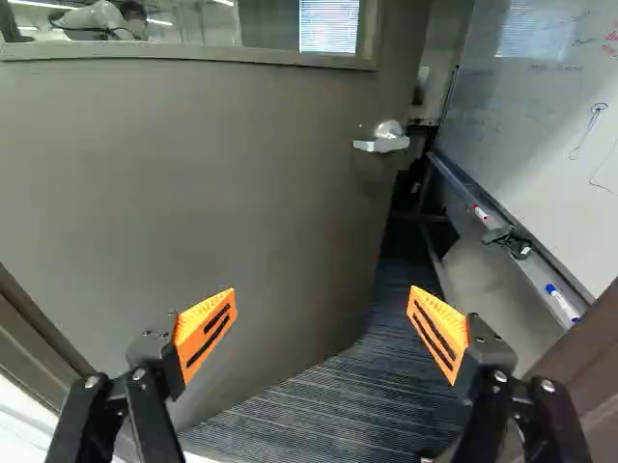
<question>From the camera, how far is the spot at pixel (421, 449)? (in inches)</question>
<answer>Close to 33.8 inches.</answer>
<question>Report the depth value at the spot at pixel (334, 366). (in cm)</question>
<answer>Somewhere near 110.6 centimeters.</answer>
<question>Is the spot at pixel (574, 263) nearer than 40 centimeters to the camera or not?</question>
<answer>nope</answer>
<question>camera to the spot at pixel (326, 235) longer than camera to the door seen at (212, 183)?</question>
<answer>yep</answer>
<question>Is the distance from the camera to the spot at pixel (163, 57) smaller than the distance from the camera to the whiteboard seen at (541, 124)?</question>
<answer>yep</answer>
